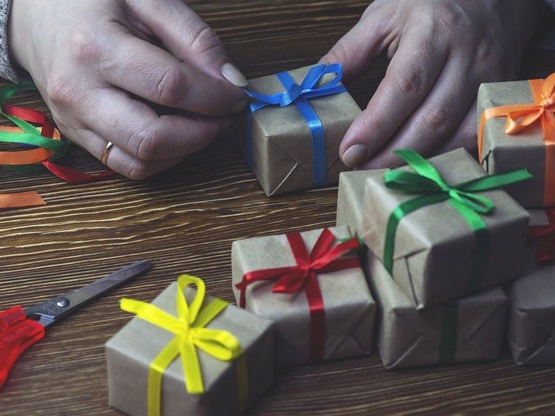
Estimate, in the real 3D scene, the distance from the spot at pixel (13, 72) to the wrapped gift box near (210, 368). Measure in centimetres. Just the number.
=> 27.5
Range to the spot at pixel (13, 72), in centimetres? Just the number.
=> 73.3
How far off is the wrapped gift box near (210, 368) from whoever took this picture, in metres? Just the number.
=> 0.517
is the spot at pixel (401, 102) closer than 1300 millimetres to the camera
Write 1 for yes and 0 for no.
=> 1
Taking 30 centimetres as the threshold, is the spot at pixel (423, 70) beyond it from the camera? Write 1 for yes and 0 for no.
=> 1
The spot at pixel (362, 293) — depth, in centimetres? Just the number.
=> 54.9
